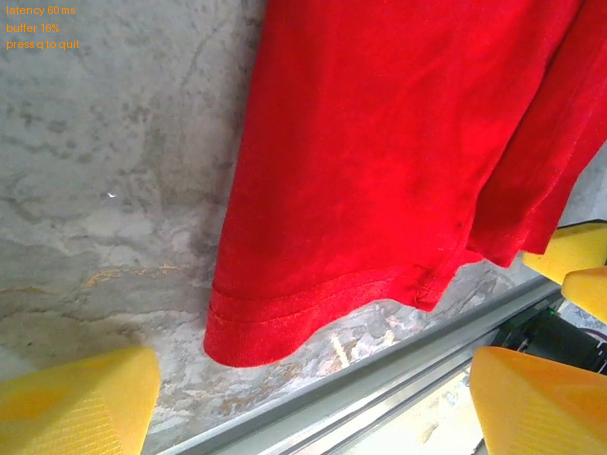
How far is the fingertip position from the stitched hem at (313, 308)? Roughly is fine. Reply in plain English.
Something like 2 centimetres.
